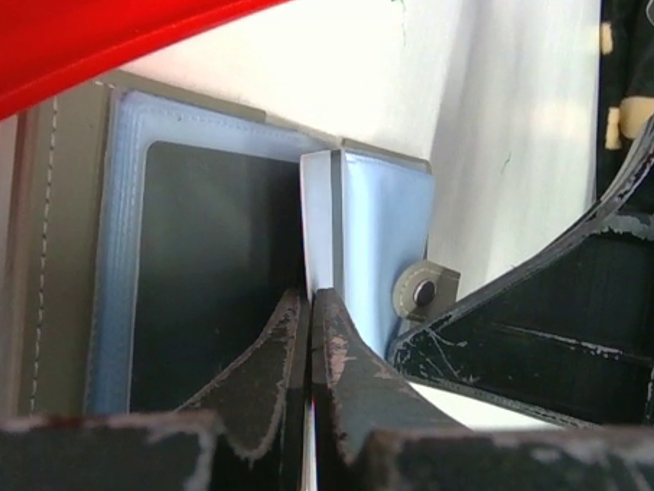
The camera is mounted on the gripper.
hey which is further back, the spot at pixel (526, 357) or the spot at pixel (532, 85)
Answer:
The spot at pixel (532, 85).
Compare the depth of the spot at pixel (495, 351) and the spot at pixel (124, 113). Which is farther?
Answer:
The spot at pixel (495, 351).
At what distance from the camera does the spot at pixel (186, 441) appear? Measure in inches.
Answer:
1.3 in.
Is the spot at pixel (508, 93) at less than 8 in from the camera? Yes or no?
Answer:
No.
Length of the straight line joining the spot at pixel (124, 113) and the spot at pixel (2, 254)? Measure in inches.
Answer:
1.4 in.
